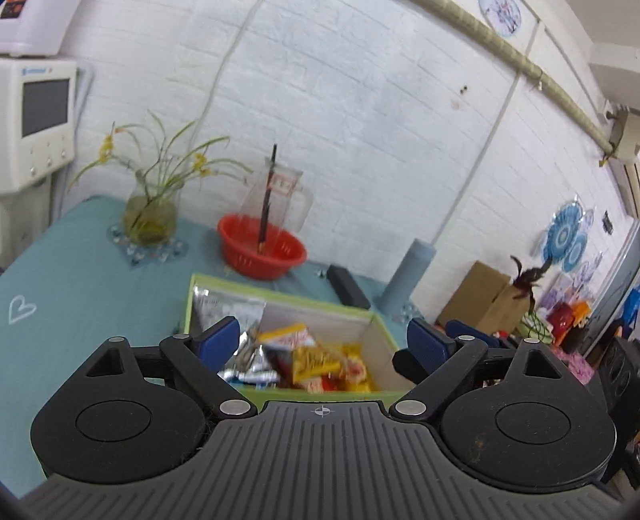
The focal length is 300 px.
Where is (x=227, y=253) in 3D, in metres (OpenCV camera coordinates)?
(-0.187, 0.004, 0.544)

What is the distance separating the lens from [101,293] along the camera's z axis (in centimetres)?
32.9

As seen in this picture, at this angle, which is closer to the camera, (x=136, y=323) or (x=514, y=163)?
(x=136, y=323)

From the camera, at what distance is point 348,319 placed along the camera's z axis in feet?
1.46

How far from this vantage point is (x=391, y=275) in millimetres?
848

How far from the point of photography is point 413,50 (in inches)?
22.03

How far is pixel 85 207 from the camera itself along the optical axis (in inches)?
18.12

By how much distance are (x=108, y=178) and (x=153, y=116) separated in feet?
0.58

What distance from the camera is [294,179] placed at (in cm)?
55.2

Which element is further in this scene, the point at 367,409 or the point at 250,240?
the point at 250,240

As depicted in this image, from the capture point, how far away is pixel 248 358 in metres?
0.29

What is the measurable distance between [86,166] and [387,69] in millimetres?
719

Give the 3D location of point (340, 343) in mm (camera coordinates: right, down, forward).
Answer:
(22, 149, 464)

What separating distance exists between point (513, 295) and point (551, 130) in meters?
0.58

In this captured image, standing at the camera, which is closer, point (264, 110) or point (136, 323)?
point (136, 323)

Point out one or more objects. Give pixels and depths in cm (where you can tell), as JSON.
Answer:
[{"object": "red plastic colander", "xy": [263, 249]}, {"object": "crumpled silver foil bag", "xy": [225, 307], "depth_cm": 32.1}, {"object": "black rectangular block", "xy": [348, 285], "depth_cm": 66.0}, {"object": "lime-green cardboard box", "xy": [279, 296], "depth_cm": 38.9}, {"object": "brown carton", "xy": [476, 300], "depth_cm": 86.9}]

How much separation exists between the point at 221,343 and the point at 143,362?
0.04 m

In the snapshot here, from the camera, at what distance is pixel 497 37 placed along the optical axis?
52.6 cm
